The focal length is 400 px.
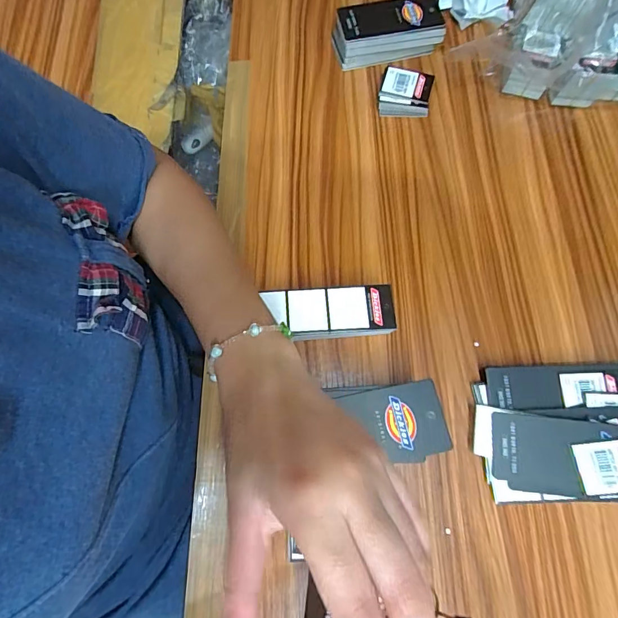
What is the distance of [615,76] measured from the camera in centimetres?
39.2

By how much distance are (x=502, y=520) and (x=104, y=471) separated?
0.956ft

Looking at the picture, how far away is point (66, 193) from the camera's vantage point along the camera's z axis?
0.710 ft

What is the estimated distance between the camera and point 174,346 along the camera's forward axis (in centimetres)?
36.2

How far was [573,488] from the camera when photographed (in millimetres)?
323

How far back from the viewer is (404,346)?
14.30 inches

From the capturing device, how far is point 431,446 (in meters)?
0.29

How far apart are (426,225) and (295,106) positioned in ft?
0.63

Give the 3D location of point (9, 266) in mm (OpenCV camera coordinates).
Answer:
(-136, -20, 168)

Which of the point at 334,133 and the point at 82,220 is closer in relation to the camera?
the point at 82,220

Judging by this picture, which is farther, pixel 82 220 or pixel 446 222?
pixel 446 222

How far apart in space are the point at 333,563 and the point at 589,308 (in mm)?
350

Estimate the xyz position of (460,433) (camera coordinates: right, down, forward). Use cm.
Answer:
(12.1, 9.8, 34.2)

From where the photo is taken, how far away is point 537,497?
0.33 metres

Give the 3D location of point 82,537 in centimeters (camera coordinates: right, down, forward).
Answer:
(-11.9, 11.8, 20.9)

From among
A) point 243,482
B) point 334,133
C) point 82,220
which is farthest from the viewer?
point 334,133

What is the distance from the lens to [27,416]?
0.630 feet

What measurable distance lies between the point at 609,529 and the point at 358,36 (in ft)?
1.60

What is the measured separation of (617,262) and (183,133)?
0.51 m

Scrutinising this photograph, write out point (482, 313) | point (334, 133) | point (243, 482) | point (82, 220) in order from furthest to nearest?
point (334, 133)
point (482, 313)
point (82, 220)
point (243, 482)

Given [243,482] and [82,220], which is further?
[82,220]

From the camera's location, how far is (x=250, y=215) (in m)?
0.38

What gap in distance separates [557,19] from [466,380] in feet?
1.21
